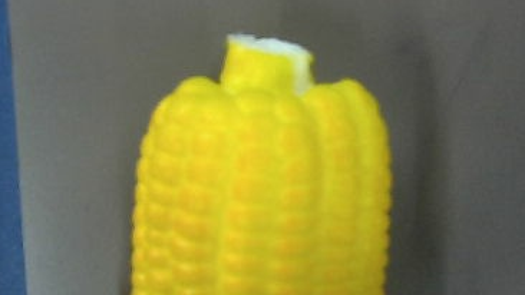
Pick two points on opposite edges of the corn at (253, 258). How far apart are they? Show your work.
Real span ~ 4.8 cm
Edge pixels: (133, 255), (388, 262)
Apparent span = sqrt((388 - 133)**2 + (262 - 255)**2) = 255 px
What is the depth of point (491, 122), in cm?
15.4
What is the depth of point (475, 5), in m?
0.15
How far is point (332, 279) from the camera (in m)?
0.12
